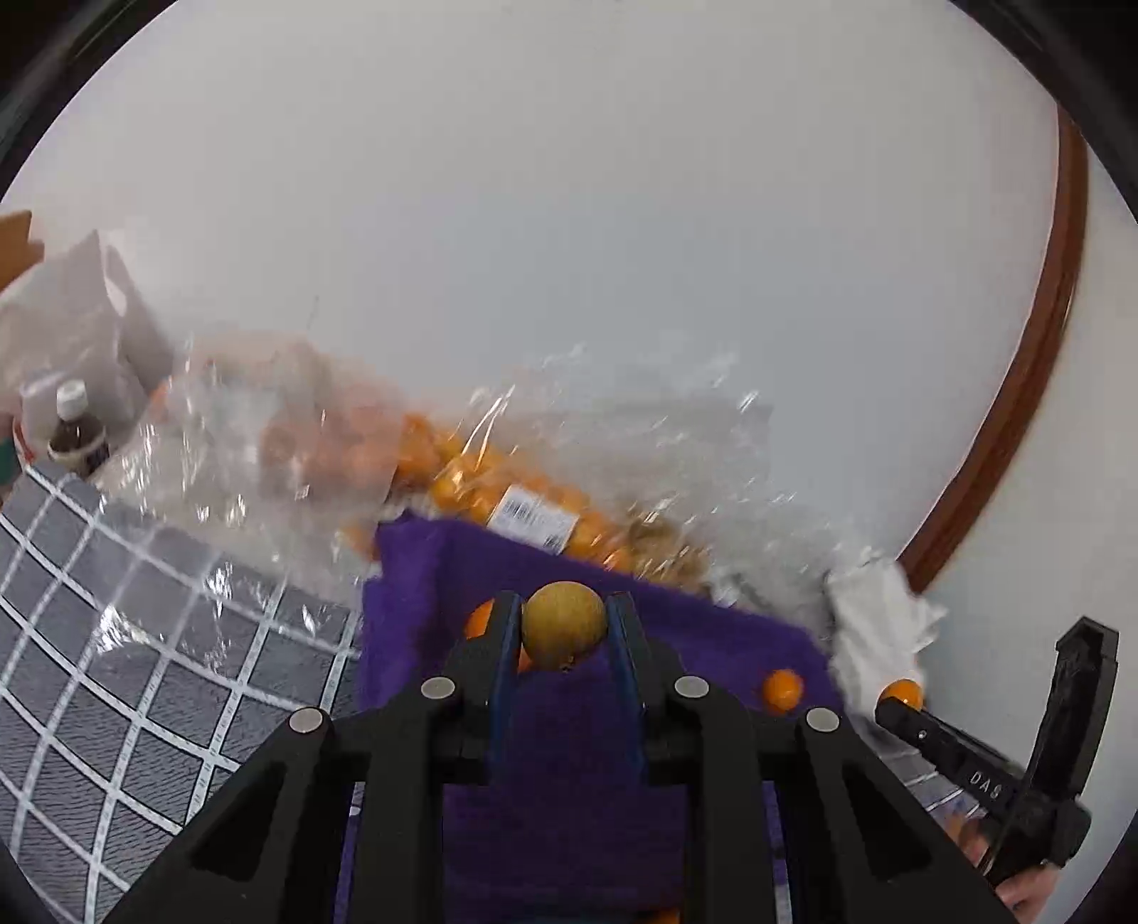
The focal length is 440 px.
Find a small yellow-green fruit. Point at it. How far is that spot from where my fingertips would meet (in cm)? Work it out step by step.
Where the fingertips would meet: pixel (561, 606), depth ≈ 13.1 cm
Small yellow-green fruit: pixel (562, 617), depth ≈ 10.8 cm
Forward = object depth − fingertip depth = 10.8 − 13.1 = -2.3 cm
Right of the fingertips ≈ 0.0 cm
Down from the fingertips ≈ -0.3 cm
Total distance = √(forward² + right² + down²) = √((-2.3)² + 0.0² + (-0.3)²) = 2.3 cm
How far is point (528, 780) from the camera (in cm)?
17.6
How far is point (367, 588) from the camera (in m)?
0.197
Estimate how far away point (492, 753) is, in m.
0.068
